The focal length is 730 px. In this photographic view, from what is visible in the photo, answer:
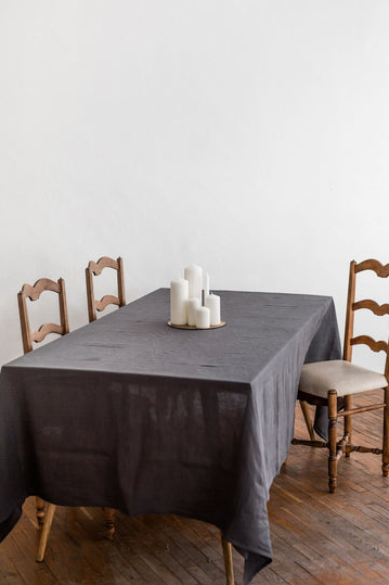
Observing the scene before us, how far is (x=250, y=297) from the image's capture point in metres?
3.73

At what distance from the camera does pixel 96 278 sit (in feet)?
13.4

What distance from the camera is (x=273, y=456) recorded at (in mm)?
2660

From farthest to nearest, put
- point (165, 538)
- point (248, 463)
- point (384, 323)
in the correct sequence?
point (384, 323) > point (165, 538) > point (248, 463)

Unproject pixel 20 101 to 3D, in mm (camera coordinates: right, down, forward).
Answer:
(-911, -996, 3782)

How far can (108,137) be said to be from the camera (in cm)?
401

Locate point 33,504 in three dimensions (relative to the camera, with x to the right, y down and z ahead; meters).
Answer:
(-0.71, 0.93, 3.20)

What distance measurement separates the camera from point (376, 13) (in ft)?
14.9

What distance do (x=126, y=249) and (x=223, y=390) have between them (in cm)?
198

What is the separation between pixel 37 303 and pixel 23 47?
1343 millimetres

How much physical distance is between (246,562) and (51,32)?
2.83m

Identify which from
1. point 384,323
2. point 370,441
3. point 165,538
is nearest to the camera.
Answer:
point 165,538

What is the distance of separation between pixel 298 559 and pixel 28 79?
267 centimetres

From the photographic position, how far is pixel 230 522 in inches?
90.1

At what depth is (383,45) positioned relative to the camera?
459 centimetres

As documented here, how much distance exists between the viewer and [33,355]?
2650 millimetres

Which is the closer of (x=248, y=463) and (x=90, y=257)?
(x=248, y=463)

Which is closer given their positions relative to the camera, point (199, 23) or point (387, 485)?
point (387, 485)

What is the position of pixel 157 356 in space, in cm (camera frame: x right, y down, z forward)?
(-13, 23, 261)

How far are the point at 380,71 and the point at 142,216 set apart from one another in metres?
1.83

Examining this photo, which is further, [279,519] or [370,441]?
[370,441]

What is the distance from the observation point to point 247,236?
4445 millimetres

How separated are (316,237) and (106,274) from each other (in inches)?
55.3
